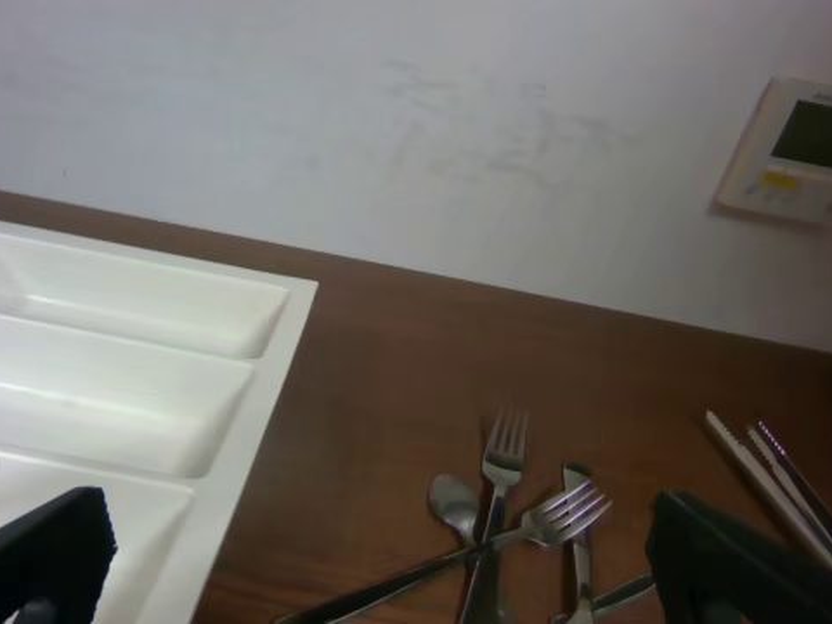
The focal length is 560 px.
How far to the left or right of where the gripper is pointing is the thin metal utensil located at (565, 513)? Right by 4.5 inches
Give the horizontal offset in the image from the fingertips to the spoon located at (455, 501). Right by 1.8 inches
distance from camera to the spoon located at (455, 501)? 13.1 inches
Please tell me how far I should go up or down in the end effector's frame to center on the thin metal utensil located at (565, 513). Down by 7.2 inches
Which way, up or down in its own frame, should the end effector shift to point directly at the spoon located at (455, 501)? Down
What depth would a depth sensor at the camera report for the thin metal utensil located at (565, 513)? 13.4 inches
